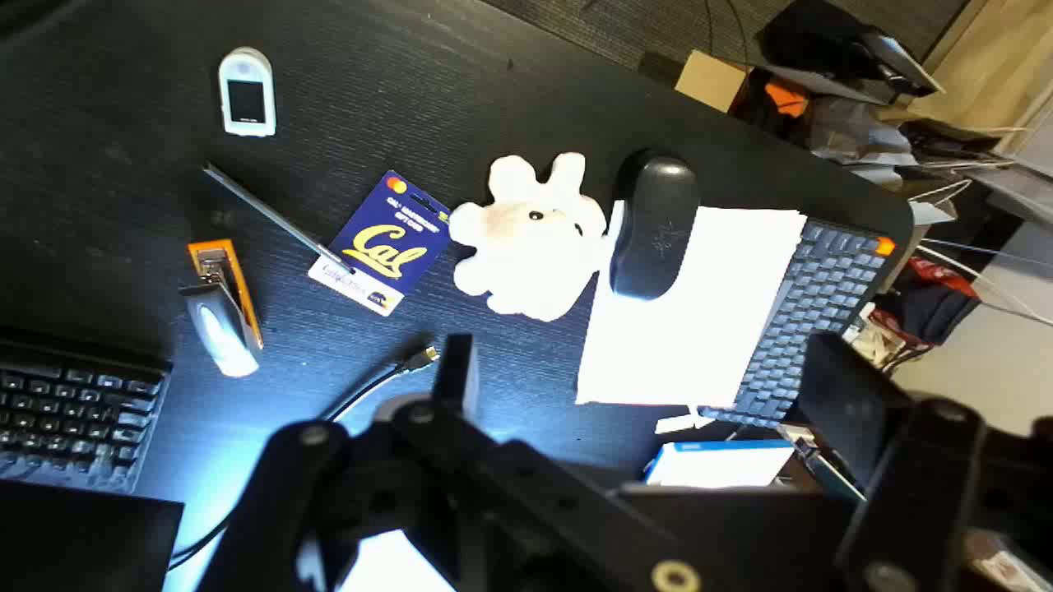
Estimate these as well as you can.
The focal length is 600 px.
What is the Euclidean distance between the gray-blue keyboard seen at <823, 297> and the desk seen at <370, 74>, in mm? 587 millimeters
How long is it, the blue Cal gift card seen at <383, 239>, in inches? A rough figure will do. 5 inches
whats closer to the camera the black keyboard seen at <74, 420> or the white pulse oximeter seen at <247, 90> the white pulse oximeter
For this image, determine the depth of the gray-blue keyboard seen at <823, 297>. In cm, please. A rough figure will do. 75 centimeters
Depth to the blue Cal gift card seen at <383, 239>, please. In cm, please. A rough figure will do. 59 centimeters
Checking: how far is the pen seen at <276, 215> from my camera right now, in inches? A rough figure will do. 21 inches
